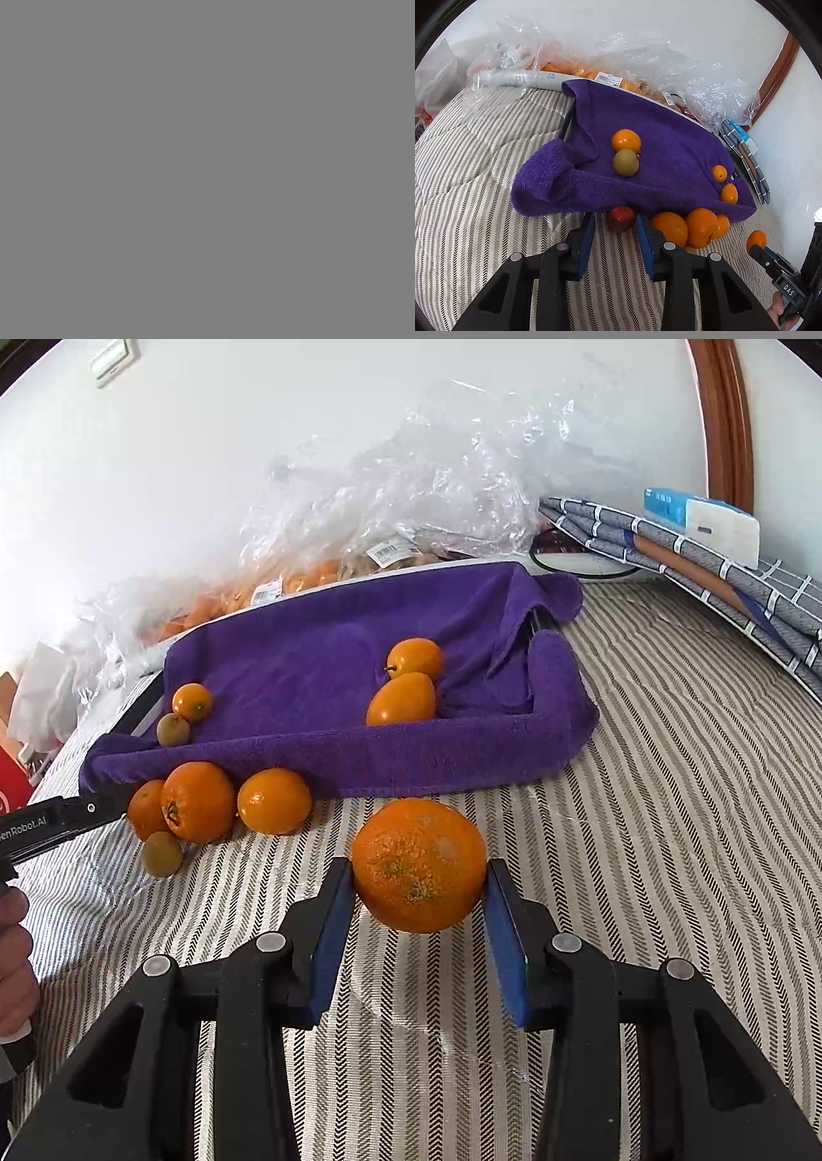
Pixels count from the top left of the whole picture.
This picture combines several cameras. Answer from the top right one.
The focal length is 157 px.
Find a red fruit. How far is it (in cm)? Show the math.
Pixel: (621, 218)
Opposite edges: (621, 205), (621, 233)
Span in pixels = 233 - 205 = 28 px
Actual span: about 2.3 cm
Depth = focal length * actual span / span in pixels = 157 * 2.3 / 28 = 12.9 cm
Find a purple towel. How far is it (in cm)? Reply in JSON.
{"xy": [644, 158], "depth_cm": 19.9}
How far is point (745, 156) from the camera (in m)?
0.335
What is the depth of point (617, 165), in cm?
15.4
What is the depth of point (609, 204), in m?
0.126
